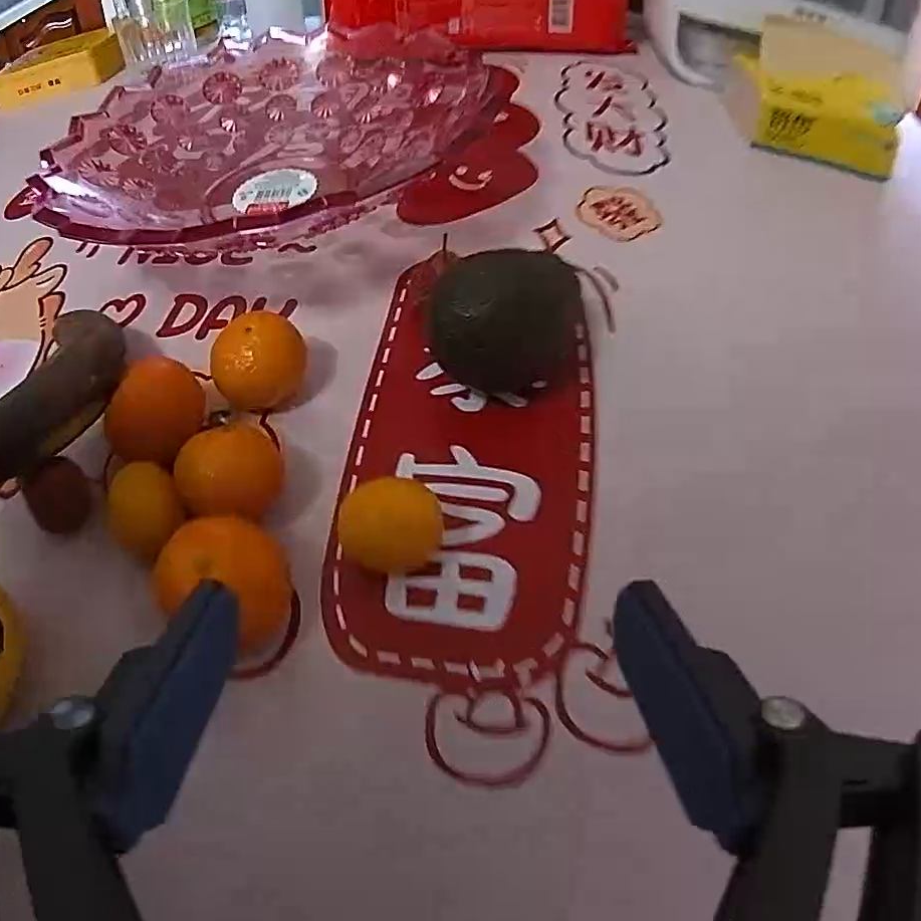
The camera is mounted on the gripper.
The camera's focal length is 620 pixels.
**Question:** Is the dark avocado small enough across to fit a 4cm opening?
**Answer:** no

